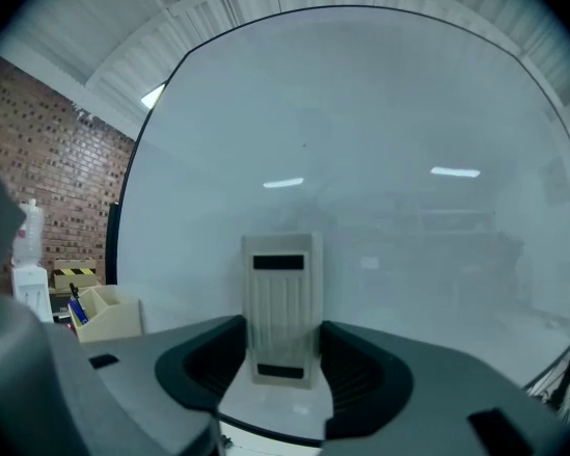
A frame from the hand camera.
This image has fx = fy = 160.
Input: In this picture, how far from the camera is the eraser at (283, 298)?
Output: It's roughly 8.5 cm from the lens.
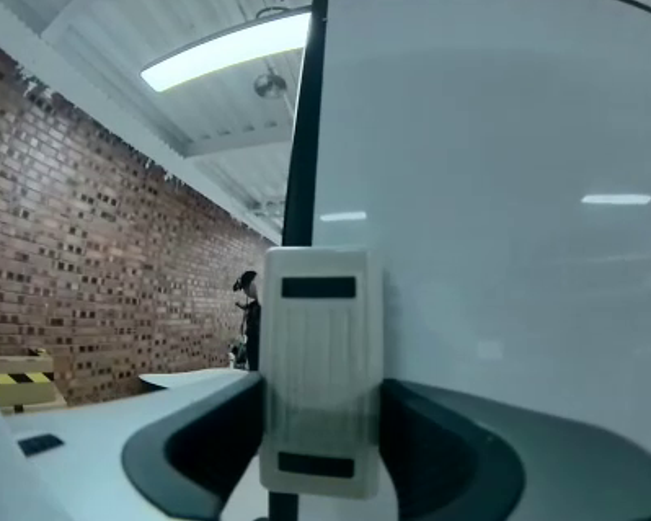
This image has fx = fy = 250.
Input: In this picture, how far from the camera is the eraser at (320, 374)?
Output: It's roughly 9.2 cm from the lens.
